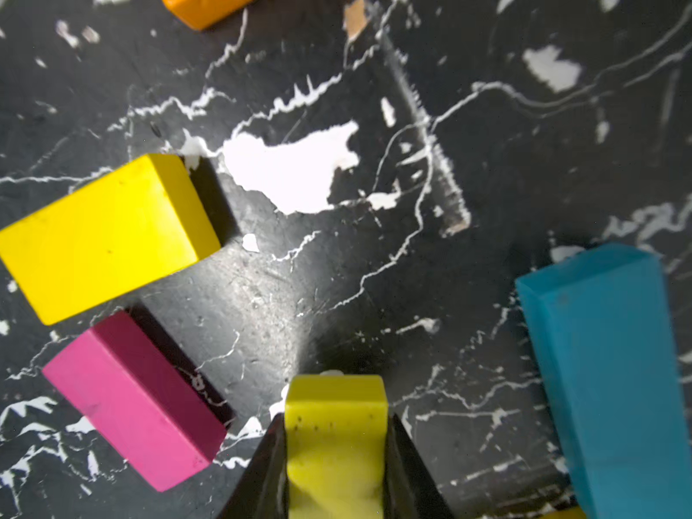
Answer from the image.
How much is the distance from point column 42, row 488 to point column 510, row 286? Use cm. Roughly is fine.
Answer: 22
How much is the distance from point column 62, row 422 to point column 423, row 442? Use cm. Roughly is fine.
Answer: 15
How much is the distance from point column 175, row 140 to point column 137, row 294? Use cm. Roughly is fine.
Answer: 5
Work out how far point column 127, row 333 is from the camera's viewpoint. Use cm. Roughly is fine.
Answer: 10
point column 175, row 140 or point column 423, row 442 nearer to camera
Answer: point column 175, row 140
Which is the far one, point column 42, row 488 or point column 510, row 286?
Answer: point column 42, row 488
Find out if point column 137, row 294 is farther than 6.2 centimeters from the camera
Answer: Yes.
please estimate depth for point column 62, row 422
Use cm. Roughly is fine.
Answer: 12
